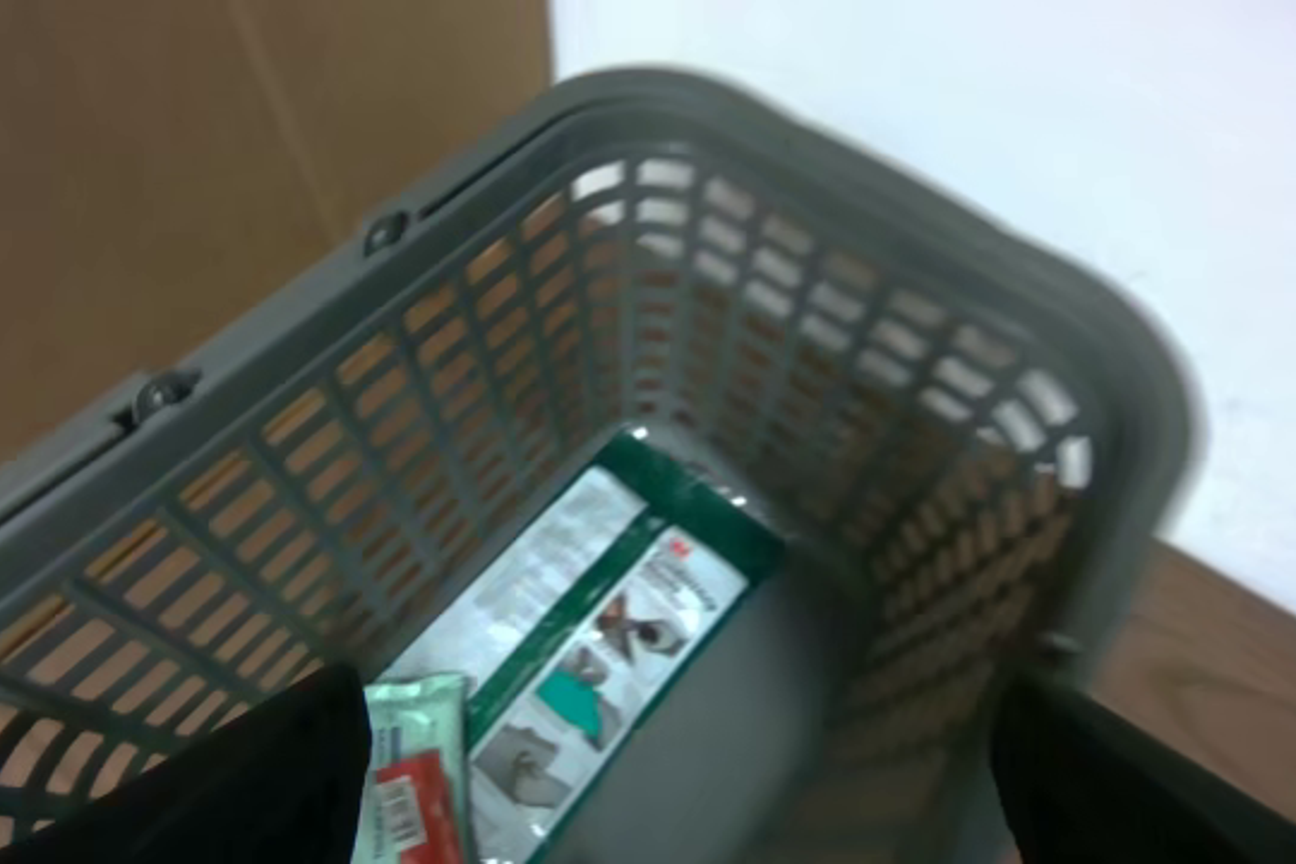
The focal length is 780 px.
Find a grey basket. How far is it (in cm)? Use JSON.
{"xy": [661, 272], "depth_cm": 44.6}
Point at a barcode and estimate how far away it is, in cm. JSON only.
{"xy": [399, 802], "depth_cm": 38.6}
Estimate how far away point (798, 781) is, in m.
0.420
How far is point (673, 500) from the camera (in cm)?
52.0
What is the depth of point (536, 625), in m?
0.467
